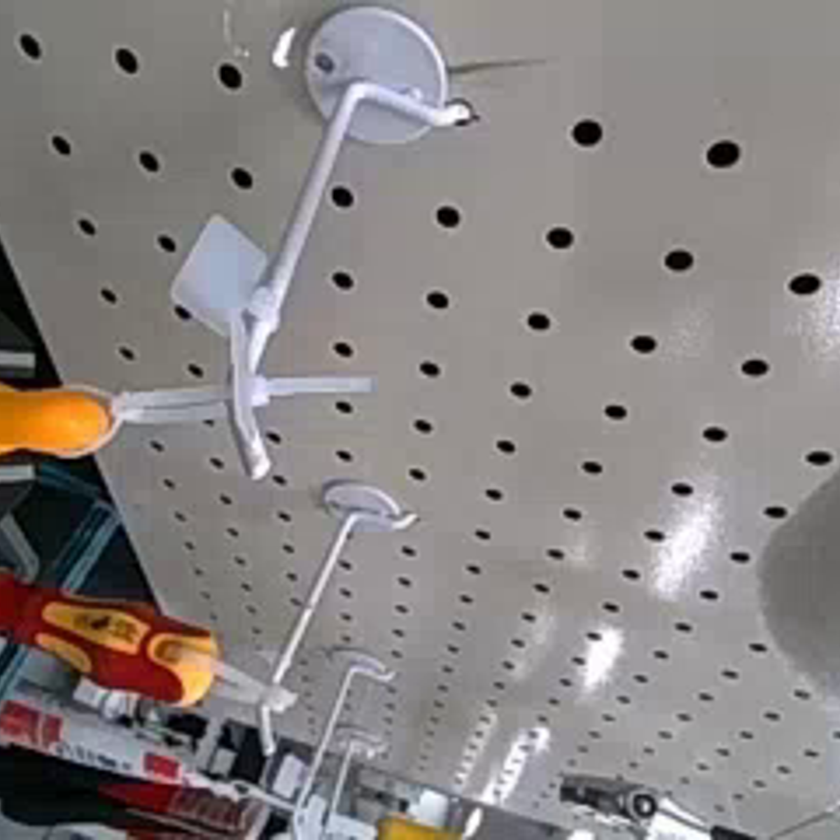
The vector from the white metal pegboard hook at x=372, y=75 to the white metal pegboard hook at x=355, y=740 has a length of 51 centimetres.
